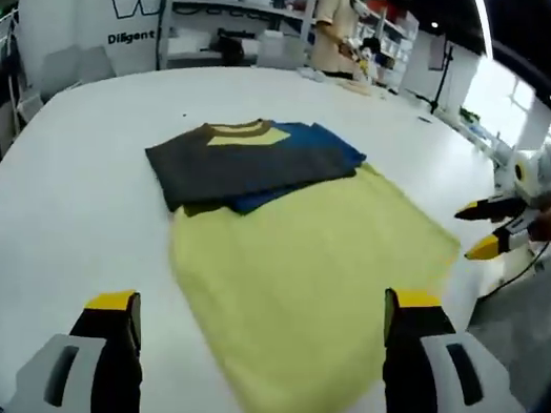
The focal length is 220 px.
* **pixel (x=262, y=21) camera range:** 212.7cm.
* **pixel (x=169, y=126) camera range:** 36.6cm.
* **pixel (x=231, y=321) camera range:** 15.7cm.
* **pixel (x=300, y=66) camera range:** 215.4cm.
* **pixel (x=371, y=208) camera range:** 29.7cm.
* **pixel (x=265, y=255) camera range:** 21.0cm.
